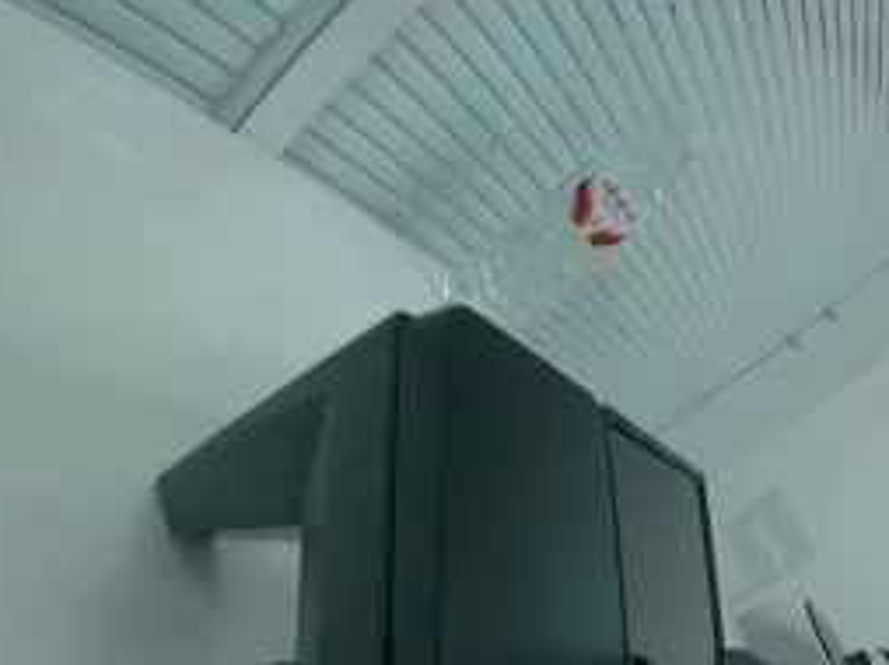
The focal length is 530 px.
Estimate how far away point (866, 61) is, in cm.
48.7
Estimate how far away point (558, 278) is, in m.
0.377
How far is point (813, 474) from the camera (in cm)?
192.3
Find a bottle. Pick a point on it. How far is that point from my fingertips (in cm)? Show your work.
Where the fingertips would meet: pixel (549, 651), depth ≈ 11.0 cm
Bottle: pixel (582, 229), depth ≈ 35.4 cm
Ahead = object depth - fingertip depth = 35.4 - 11.0 = 24.4 cm
Right of the fingertips ≈ 4.1 cm
Down from the fingertips ≈ -17.9 cm
Total distance = sqrt(ahead^2 + right^2 + down^2) = sqrt(24.4^2 + 4.1^2 + (-17.9)^2) = 30.5 cm
